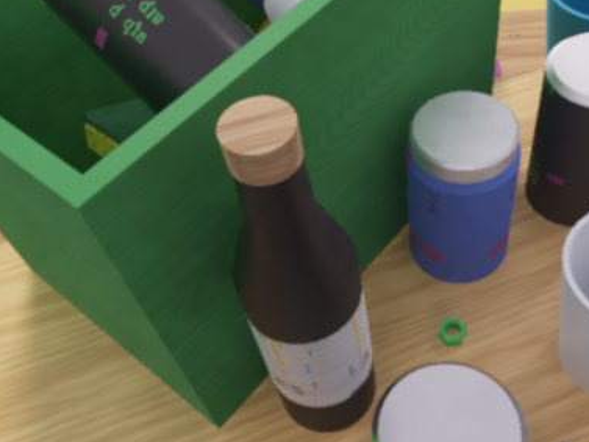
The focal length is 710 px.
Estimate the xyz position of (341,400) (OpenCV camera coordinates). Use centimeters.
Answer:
(2.6, 10.0, 39.4)

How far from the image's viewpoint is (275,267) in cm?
30.3

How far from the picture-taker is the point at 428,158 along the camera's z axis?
15.36 inches

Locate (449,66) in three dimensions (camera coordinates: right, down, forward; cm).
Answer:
(9.7, -9.7, 44.2)

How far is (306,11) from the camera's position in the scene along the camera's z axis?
31.8 cm

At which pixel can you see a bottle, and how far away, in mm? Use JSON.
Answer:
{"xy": [296, 272], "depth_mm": 304}

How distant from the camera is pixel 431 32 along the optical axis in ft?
1.327

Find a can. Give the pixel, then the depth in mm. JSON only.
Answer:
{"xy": [138, 7], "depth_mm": 347}

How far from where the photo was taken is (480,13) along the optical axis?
44.0cm

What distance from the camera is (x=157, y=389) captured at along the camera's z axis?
462mm

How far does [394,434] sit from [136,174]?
0.205 m

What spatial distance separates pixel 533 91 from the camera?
573mm

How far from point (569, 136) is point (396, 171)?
108mm

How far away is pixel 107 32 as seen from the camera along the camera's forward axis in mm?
355
